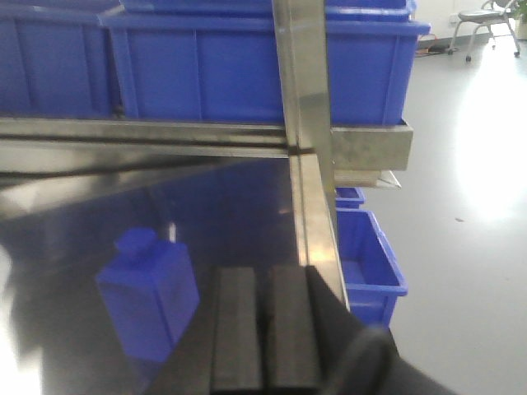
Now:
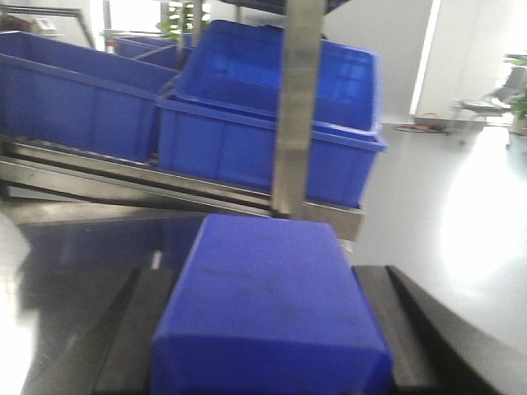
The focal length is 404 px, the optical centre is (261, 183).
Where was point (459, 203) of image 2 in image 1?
[480, 121]
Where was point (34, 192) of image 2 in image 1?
out of view
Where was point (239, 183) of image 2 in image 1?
[236, 119]
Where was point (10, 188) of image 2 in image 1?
out of view
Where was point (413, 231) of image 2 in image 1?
[437, 159]
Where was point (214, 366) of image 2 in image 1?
out of view
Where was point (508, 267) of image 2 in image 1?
out of view
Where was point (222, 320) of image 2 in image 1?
out of view
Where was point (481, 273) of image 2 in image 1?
[520, 190]
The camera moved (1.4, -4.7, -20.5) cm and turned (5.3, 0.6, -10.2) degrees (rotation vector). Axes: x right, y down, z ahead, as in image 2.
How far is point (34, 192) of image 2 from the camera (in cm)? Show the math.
In image 1: out of view, so can't triangulate
Estimated depth ≈ 79.1 cm
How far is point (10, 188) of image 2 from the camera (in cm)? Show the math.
In image 1: out of view, so can't triangulate
Estimated depth ≈ 79.6 cm
